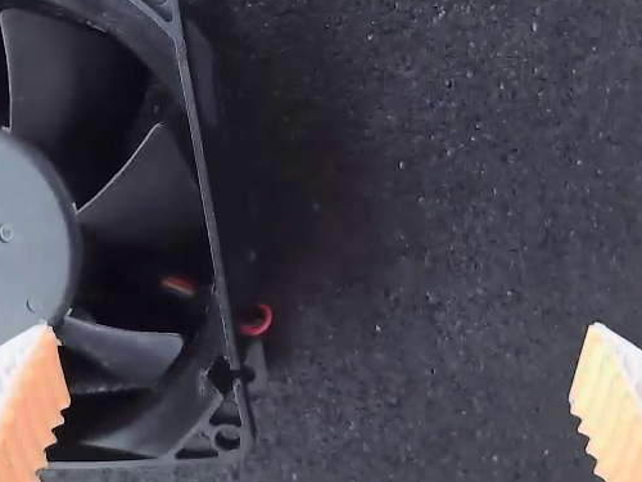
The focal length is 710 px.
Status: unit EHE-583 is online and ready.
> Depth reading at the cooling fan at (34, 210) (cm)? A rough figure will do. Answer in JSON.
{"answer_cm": 11}
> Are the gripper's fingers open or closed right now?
Wide open
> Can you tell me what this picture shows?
A black cooling fan with a grey hub lies on a dark speckled surface, with two ridged orange and white gripper fingers at the lower edges.
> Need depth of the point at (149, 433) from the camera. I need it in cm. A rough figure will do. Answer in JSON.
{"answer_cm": 13}
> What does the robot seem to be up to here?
Possibly reaching to pick something up
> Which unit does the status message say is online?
The status message says unit EHE-583 is online.
